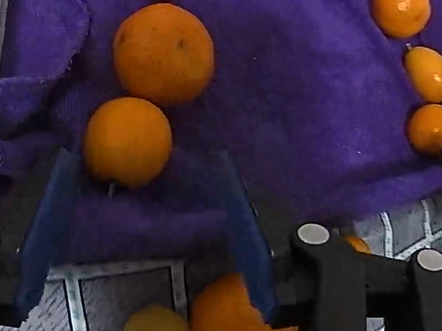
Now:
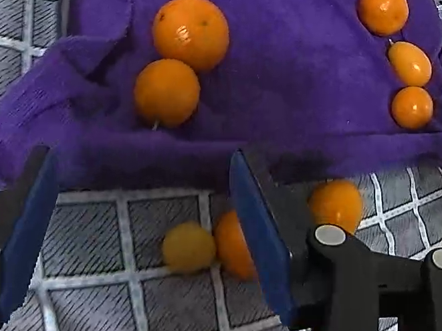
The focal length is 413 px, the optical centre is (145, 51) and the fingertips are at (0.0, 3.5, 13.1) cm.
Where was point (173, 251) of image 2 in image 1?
out of view
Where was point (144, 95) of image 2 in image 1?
[97, 148]
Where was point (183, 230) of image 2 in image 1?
[149, 314]
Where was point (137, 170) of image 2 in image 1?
[90, 245]
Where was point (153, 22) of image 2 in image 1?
[113, 43]
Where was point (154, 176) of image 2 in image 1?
[113, 249]
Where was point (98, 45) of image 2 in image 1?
[36, 86]
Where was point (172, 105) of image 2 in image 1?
[134, 161]
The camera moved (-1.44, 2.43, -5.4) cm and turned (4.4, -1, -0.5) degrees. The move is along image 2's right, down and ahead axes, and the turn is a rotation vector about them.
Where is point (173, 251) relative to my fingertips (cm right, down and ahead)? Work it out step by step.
Same point in image 1: out of view, so can't triangulate
Depth: about 16.2 cm
Right of the camera: about 1.2 cm
Down from the camera: about 8.5 cm
From the fingertips = (right, down, depth) - fingertips = (1.2, 8.5, 16.2) - (0.0, 3.5, 13.1) = (1.2, 5.0, 3.1) cm
Would closing now pinch that exact spot? no
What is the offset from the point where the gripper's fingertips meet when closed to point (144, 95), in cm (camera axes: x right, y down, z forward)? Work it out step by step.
Same point in image 1: (97, 148)
Lens distortion: small
With the camera's turn undone = (97, 148) rotated by (-4.4, 1, 0.5) degrees = (102, 182)
Disparity in y = 182 - 95 = 87 px
Pixels from centre = 182 - 51 = 131 px
Depth = (focal length * move down - pixels from centre * move ahead) / disparity = (413 * 2.43 - 131 * (-5.4)) / 87 = (1003.59 - (-707.4)) / 87 = 1710.99 / 87 = 19.7 cm
Right of the camera = (x - centre x) * depth / focal length = (144 - 145) * 19.7 / 413 = 0.0 cm
Down from the camera = (y - centre y) * depth / focal length = (95 - 51) * 19.7 / 413 = 2.1 cm
From the fingertips = (right, down, depth) - fingertips = (0.0, 2.1, 19.7) - (0.0, 3.5, 13.1) = (0.0, -1.4, 6.6) cm
Would closing now pinch that exact spot? no
